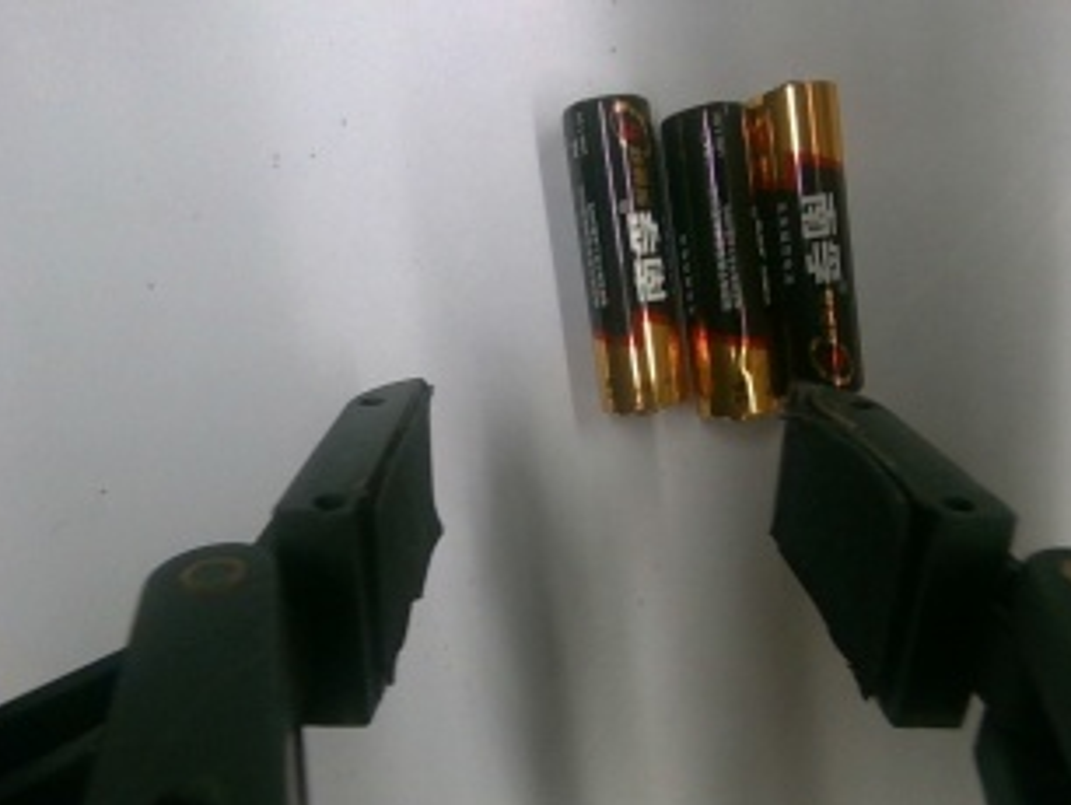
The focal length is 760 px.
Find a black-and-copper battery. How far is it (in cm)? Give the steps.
Location: (610, 127)
Edges: (605, 100), (646, 412)
Span in pixels = √((646 − 605)² + (412 − 100)²) = 315 px
True span ≈ 5.0 cm
Depth = focal length × true span / span in pixels = 760 × 5.0 / 315 = 12.1 cm
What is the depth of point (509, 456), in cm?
13.5
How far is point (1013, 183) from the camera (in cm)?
13.2
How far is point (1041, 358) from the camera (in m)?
0.137
